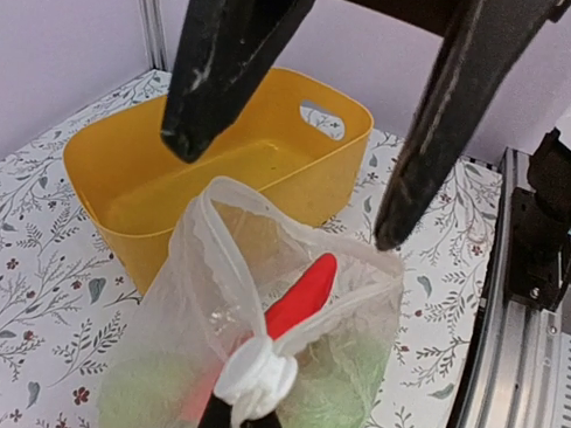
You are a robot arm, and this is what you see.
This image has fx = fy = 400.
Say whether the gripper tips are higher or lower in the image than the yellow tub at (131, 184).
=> lower
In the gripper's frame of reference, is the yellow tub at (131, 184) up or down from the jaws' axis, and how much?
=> down: 11.9 centimetres
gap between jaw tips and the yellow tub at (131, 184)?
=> approximately 42.1 centimetres
